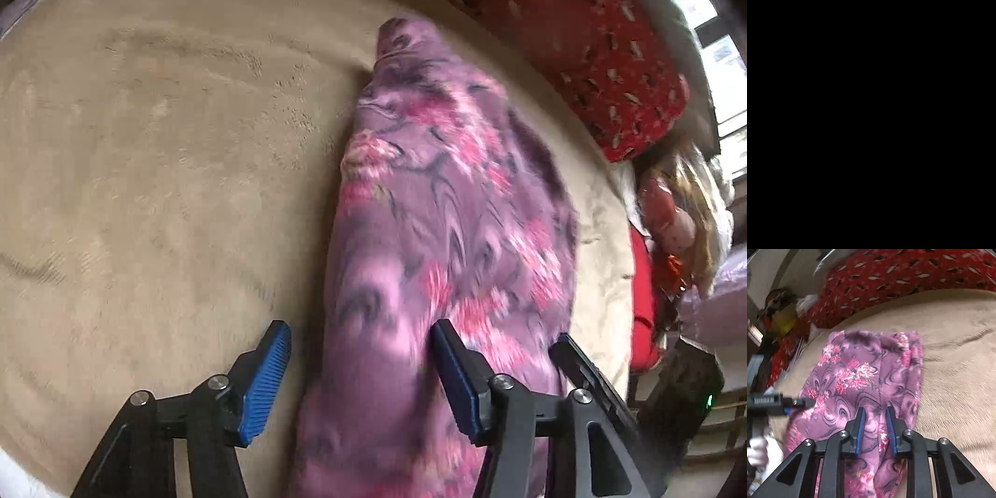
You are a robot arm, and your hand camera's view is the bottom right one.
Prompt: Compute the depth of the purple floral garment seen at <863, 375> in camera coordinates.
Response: 13.7 centimetres.

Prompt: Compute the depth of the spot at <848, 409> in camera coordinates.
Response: 12.2 centimetres.

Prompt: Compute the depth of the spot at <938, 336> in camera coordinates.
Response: 16.2 centimetres.

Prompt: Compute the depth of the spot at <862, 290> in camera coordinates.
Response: 41.7 centimetres.

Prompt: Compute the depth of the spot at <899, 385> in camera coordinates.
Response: 11.9 centimetres.

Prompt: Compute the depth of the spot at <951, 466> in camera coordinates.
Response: 3.7 centimetres.

